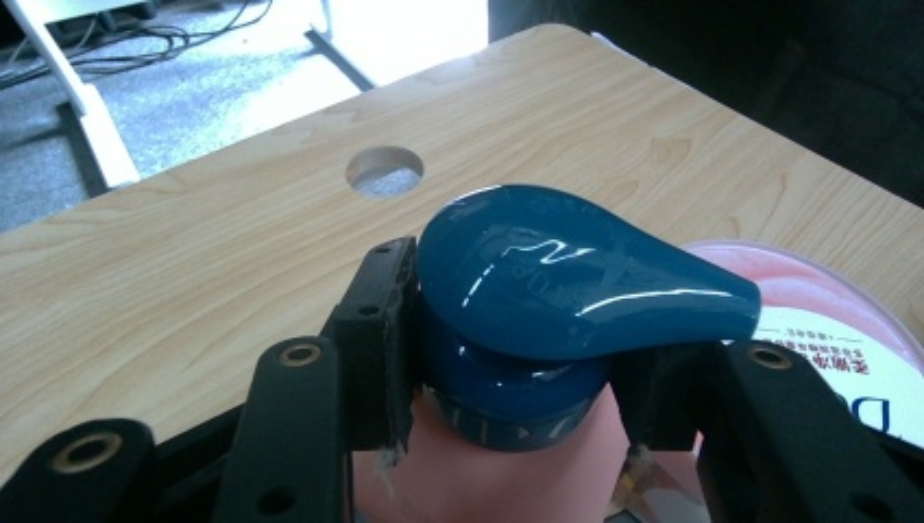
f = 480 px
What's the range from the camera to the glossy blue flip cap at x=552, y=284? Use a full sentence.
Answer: Along the camera's viewing axis, the glossy blue flip cap at x=552, y=284 is 7.7 cm out.
